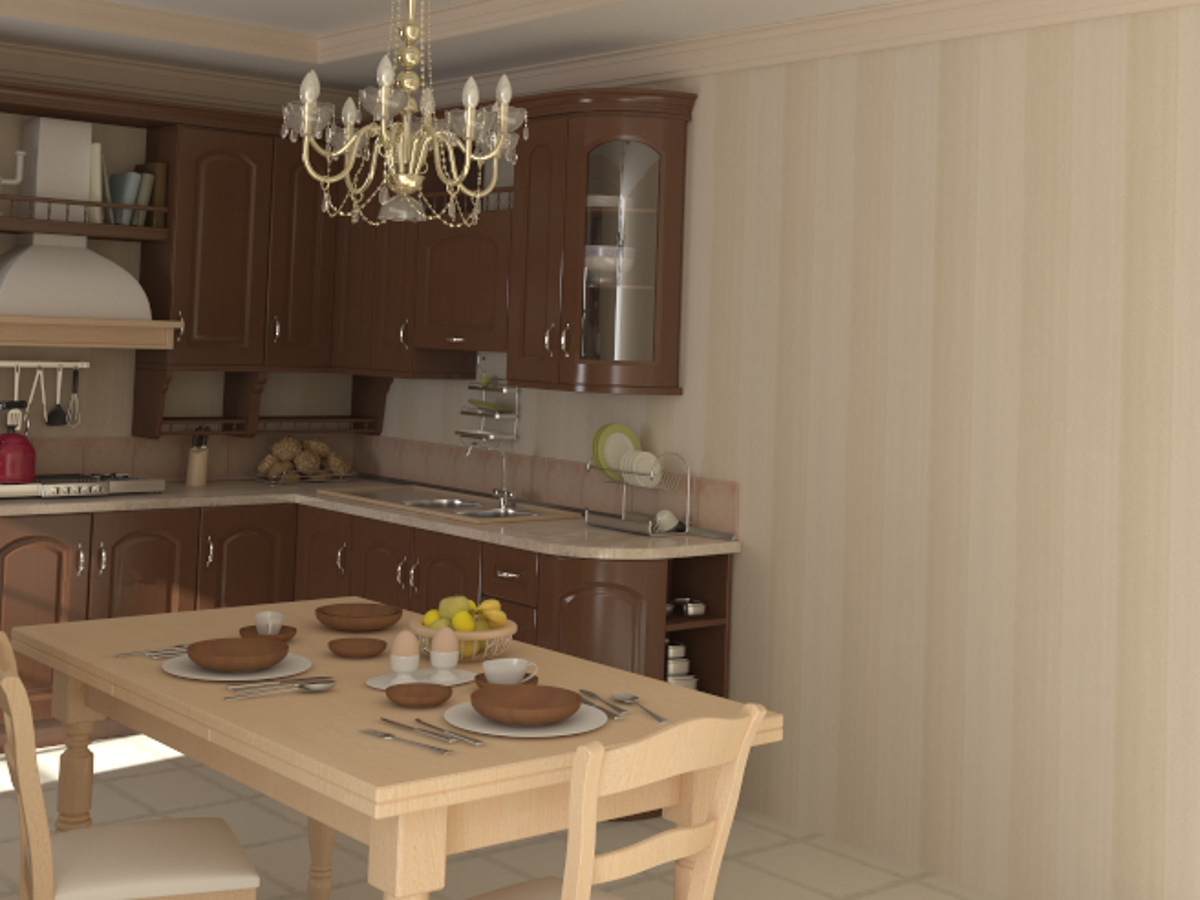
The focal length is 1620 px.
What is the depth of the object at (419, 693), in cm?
307.3
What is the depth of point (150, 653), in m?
3.481
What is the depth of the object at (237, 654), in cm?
333.0
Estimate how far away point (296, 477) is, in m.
6.655
